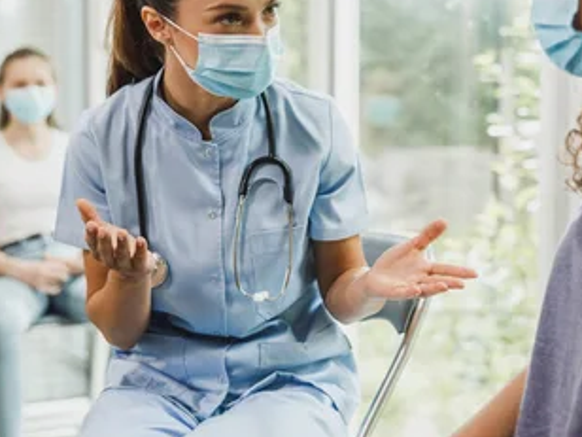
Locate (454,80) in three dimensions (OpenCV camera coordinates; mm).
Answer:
(401, -339, 2721)

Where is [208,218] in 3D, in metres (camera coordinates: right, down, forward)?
(-0.12, 0.00, 1.69)

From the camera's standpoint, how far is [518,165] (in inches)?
100

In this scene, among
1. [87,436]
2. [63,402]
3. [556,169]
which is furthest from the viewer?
[63,402]

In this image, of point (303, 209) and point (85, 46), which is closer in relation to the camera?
point (303, 209)

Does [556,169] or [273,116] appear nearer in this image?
[273,116]

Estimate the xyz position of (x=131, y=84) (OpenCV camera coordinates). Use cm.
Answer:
(-27, -23, 189)

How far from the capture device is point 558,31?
1164 mm

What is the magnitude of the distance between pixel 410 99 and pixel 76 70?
5.54 feet

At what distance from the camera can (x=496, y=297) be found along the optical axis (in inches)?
104

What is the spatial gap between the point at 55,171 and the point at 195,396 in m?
2.05

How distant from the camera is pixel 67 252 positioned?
11.4 ft

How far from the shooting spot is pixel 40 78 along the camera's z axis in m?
3.52

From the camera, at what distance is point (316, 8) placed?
3.19 metres

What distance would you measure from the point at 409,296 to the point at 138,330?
0.43 m

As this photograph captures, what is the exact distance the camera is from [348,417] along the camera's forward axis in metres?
1.70

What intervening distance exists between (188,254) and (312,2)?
168cm

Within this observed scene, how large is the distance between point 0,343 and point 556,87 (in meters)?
1.88

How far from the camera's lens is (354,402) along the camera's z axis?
5.64 feet

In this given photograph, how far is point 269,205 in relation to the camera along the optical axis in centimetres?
170

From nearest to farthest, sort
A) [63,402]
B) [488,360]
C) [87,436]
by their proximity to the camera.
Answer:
[87,436] < [488,360] < [63,402]

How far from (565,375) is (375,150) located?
1.98 meters

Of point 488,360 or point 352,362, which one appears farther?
point 488,360
